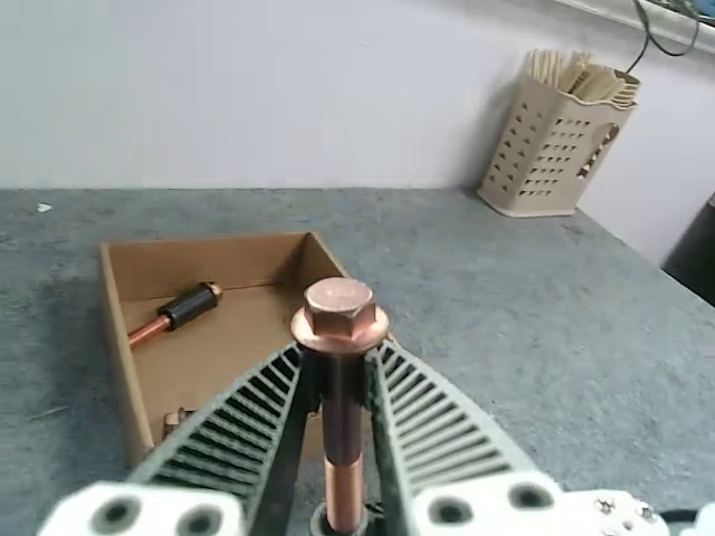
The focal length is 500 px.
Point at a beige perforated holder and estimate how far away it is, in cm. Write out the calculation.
Pixel: (564, 134)
Edges: (528, 216), (576, 99)
Size in pixels = sqrt((576 - 528)**2 + (216 - 99)**2) = 126 px
Actual size ~ 15.6 cm
Distance from the camera = focal length * actual size / size in pixels = 500 * 15.6 / 126 = 61.9 cm
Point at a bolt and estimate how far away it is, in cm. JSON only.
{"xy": [341, 324], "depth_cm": 10.6}
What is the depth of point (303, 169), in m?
0.537
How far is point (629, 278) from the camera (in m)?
0.601
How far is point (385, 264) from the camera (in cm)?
47.5
